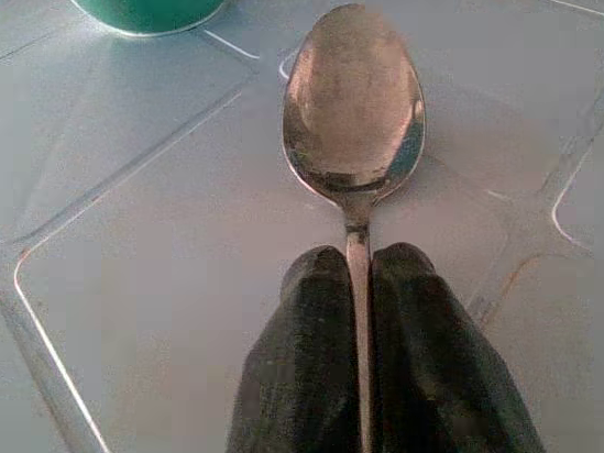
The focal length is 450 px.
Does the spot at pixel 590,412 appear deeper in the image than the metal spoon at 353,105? no
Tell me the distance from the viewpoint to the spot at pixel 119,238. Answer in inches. Approximately 4.8in.
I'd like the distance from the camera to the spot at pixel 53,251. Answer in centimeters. Looks like 12.1cm.
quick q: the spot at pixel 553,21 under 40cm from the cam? yes
